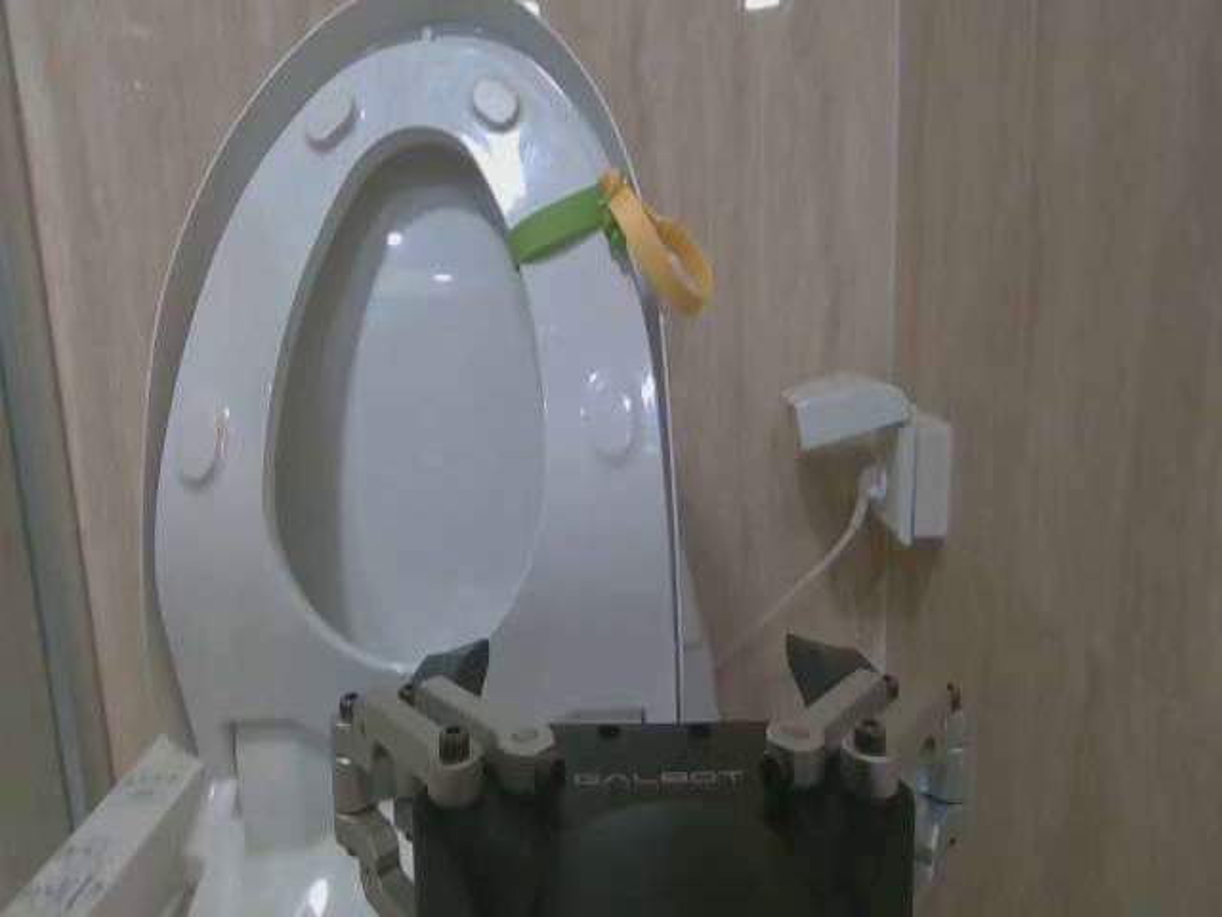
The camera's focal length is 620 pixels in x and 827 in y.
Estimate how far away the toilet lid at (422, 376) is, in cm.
44.0
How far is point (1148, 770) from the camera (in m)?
0.430
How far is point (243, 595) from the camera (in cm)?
41.8
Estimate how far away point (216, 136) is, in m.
0.736
